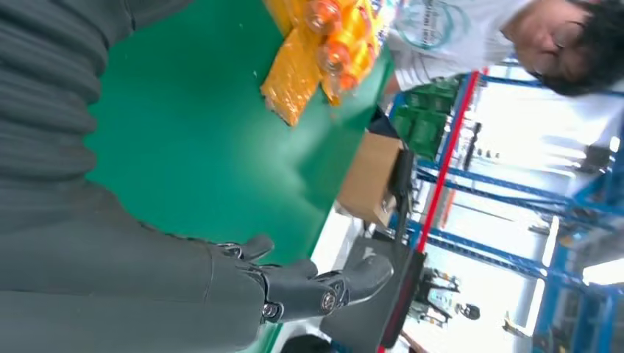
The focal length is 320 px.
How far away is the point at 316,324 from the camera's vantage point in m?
1.02

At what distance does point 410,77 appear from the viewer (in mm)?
1001

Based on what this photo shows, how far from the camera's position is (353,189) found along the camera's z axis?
843 mm

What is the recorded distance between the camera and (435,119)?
2585 mm

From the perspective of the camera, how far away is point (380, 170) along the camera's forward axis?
82.8 centimetres
